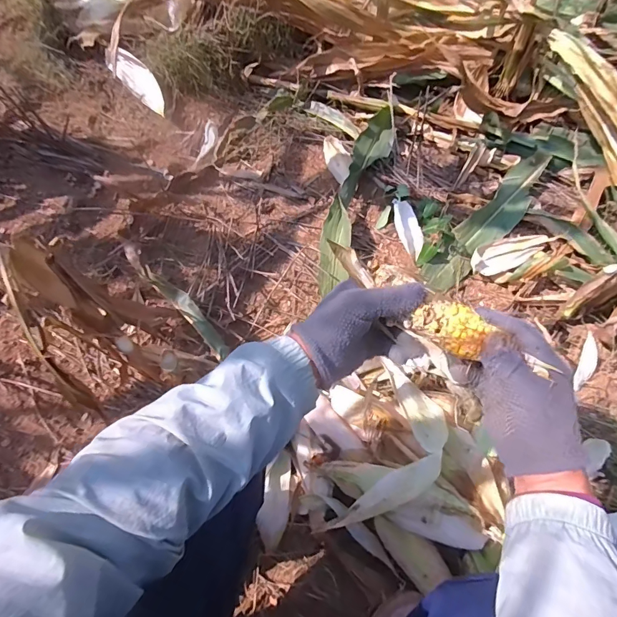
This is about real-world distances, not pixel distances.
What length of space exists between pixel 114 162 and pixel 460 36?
1071 mm

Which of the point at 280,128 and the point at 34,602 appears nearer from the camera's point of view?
the point at 34,602

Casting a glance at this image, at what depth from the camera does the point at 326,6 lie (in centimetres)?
107.3

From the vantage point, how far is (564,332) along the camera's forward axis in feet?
2.94

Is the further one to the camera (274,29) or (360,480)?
(274,29)

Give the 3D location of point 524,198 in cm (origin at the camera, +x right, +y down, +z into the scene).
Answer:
(55.8, -28.3, 101.3)

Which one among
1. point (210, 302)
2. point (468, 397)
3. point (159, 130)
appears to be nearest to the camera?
point (468, 397)

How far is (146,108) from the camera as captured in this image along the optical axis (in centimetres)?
113.4

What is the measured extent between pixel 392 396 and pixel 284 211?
21.19 inches

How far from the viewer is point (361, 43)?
122.6 centimetres

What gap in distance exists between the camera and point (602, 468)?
0.68 m

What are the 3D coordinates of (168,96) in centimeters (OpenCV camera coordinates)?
(-38.4, -58.0, 109.7)

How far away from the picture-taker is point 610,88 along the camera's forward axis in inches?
36.60

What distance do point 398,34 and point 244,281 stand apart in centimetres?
89.8

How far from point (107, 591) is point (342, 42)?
1410mm

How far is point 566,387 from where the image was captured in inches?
11.73

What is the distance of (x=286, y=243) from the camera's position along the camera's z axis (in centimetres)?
95.1

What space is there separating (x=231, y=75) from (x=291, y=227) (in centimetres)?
49.2

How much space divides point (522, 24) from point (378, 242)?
725 millimetres

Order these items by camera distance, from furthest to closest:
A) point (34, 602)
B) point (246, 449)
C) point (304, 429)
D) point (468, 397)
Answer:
1. point (304, 429)
2. point (468, 397)
3. point (246, 449)
4. point (34, 602)

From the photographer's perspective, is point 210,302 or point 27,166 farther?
point 27,166

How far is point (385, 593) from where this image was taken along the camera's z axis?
623mm

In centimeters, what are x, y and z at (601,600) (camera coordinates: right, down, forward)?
(17.7, 17.7, 23.2)
